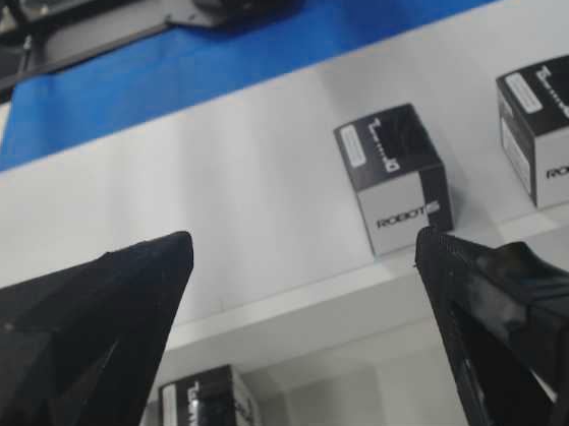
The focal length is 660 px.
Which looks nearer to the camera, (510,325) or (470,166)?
(510,325)

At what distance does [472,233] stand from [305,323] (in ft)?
0.35

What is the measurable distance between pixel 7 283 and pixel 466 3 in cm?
51.4

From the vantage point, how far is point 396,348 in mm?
409

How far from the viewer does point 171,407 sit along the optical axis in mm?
371

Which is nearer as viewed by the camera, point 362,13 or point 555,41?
point 555,41

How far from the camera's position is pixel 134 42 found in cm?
83.0

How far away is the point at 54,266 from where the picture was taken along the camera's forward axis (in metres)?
0.46

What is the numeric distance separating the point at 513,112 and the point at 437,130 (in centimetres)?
8.4

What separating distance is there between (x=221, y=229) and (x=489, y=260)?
1.057 ft

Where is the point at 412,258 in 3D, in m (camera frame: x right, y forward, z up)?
(0.072, 0.369, -0.026)

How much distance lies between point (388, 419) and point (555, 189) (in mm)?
162

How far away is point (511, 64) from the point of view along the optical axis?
1.520ft

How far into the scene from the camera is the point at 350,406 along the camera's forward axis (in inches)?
15.73

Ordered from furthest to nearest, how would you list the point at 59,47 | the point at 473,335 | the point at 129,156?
the point at 59,47 > the point at 129,156 > the point at 473,335

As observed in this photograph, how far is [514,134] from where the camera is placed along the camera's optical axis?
367 millimetres

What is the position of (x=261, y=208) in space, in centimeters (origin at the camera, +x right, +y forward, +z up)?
(-1.5, 43.4, 0.3)

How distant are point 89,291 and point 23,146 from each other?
682mm

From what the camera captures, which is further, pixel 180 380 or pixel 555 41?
pixel 555 41

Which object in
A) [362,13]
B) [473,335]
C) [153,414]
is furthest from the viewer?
[362,13]

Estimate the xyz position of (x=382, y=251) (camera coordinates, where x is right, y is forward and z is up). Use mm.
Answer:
(55, 372, -22)

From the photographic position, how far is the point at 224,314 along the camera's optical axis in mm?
381

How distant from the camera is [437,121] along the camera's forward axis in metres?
0.44
